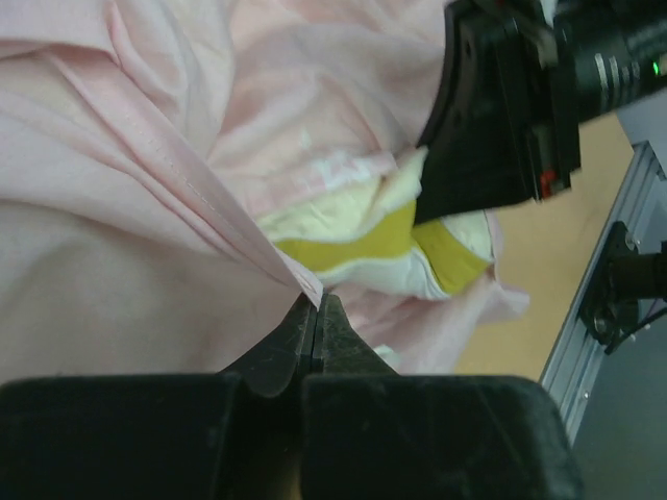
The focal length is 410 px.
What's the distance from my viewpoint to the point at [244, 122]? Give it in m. Around 0.219 metres.
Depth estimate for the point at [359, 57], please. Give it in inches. Around 10.2 inches.
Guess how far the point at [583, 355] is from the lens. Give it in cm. Around 52.7 centimetres.
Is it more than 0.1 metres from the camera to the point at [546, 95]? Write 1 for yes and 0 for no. 1
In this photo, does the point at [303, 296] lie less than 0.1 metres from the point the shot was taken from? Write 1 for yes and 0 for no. 0
